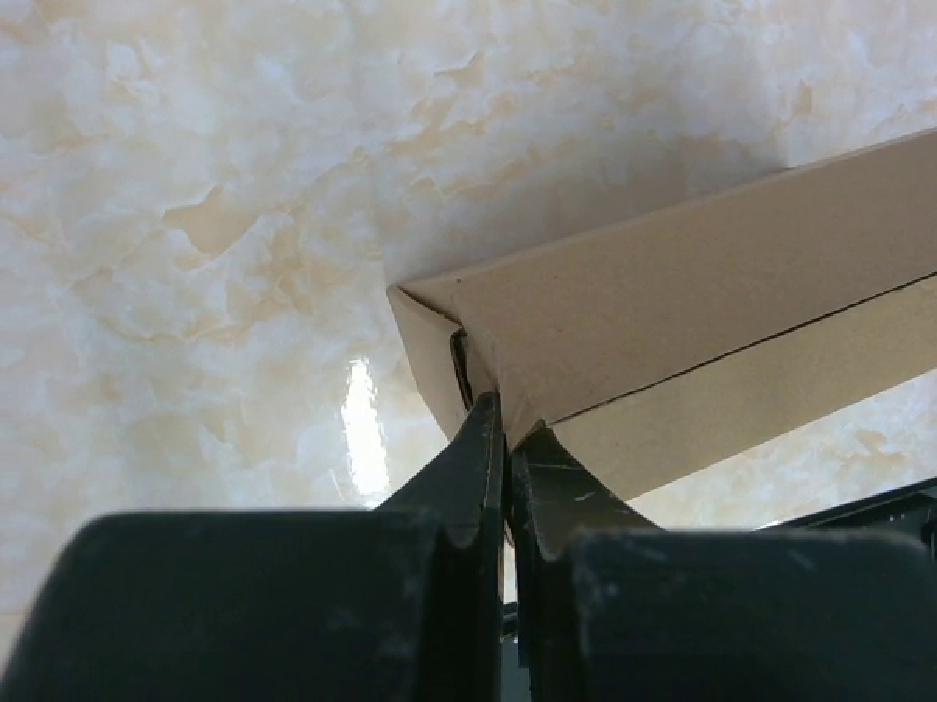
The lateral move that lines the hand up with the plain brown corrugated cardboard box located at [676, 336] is 0.041 metres to the right.
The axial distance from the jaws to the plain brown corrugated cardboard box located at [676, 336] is 0.014 metres.
